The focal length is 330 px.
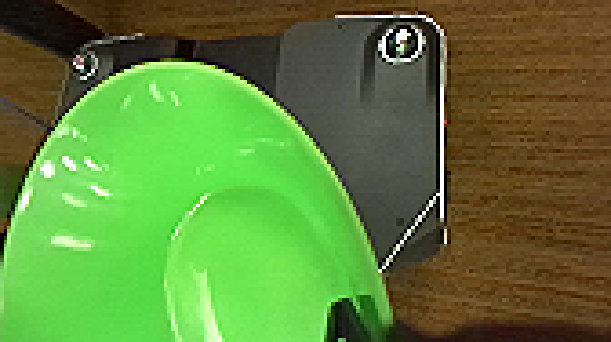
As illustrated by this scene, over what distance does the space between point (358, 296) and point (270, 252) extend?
0.055 m

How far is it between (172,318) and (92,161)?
0.302ft

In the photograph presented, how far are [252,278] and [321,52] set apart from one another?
381mm

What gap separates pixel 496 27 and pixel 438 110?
0.729 ft

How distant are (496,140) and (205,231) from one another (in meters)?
0.510

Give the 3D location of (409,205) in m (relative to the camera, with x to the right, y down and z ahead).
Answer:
(0.127, 0.042, 0.400)

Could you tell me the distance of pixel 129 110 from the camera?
0.509 feet

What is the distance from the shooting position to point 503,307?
0.624 meters

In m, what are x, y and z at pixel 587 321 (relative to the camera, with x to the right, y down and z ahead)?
(0.511, 0.274, 0.593)

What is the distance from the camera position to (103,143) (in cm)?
16.3

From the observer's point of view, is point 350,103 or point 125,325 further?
point 350,103

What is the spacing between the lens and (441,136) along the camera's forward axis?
416 millimetres

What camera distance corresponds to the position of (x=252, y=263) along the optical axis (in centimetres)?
16.3

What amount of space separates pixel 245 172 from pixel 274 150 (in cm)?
3.0

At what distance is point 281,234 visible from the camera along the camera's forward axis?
15.3 cm

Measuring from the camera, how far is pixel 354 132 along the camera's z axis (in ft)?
1.419

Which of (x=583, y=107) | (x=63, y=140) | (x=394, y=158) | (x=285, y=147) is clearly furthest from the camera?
(x=583, y=107)

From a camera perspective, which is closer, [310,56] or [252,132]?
[252,132]

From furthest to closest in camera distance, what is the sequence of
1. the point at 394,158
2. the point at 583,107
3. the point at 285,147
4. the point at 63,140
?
the point at 583,107
the point at 394,158
the point at 63,140
the point at 285,147

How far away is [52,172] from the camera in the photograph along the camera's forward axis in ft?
0.535

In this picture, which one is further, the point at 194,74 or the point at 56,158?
the point at 56,158

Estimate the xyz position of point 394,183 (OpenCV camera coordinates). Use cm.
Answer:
(11.1, 1.6, 40.8)

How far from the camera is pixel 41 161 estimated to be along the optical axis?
0.532 ft
